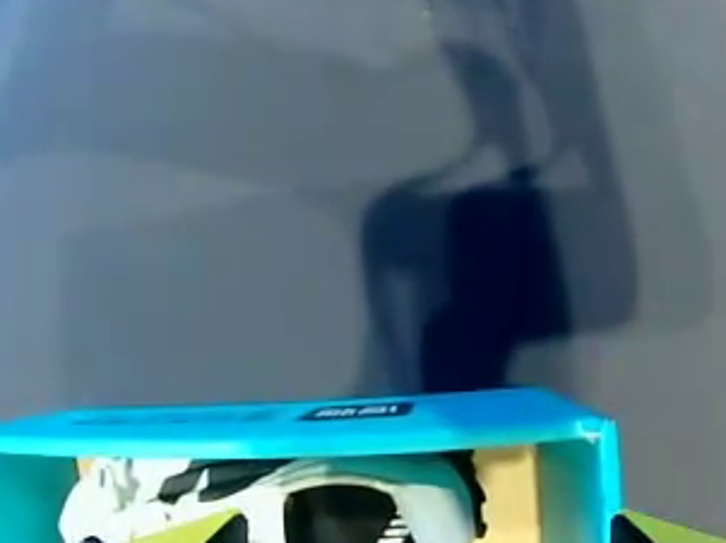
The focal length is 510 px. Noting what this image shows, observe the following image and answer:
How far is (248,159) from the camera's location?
365mm

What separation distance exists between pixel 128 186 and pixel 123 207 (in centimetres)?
1.8

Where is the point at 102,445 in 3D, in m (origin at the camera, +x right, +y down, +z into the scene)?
(-0.123, 0.075, 0.202)

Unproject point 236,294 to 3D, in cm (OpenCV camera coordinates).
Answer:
(-8.9, 1.5, 35.1)

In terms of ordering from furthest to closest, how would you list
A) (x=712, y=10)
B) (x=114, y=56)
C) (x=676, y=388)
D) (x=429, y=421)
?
(x=114, y=56) → (x=712, y=10) → (x=676, y=388) → (x=429, y=421)

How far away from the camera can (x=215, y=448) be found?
193mm

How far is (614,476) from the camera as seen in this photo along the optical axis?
16.7 centimetres

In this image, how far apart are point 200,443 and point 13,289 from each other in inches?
12.87

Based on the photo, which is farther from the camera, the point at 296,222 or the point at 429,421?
the point at 296,222

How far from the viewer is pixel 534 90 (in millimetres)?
341

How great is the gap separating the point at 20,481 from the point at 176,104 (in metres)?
0.310

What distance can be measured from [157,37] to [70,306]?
0.243 metres

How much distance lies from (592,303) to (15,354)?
0.477m

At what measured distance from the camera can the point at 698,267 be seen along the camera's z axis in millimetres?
304

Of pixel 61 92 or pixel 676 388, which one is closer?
pixel 676 388

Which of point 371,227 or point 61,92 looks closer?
point 371,227

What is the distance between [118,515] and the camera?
0.842ft

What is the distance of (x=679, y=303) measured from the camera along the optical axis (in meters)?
0.303

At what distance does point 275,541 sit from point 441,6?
383mm

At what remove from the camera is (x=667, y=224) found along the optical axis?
0.312 metres

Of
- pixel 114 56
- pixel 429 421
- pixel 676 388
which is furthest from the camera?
pixel 114 56

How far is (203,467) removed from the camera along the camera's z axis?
0.265 meters

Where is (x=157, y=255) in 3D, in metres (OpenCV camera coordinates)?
(-0.157, -0.015, 0.365)
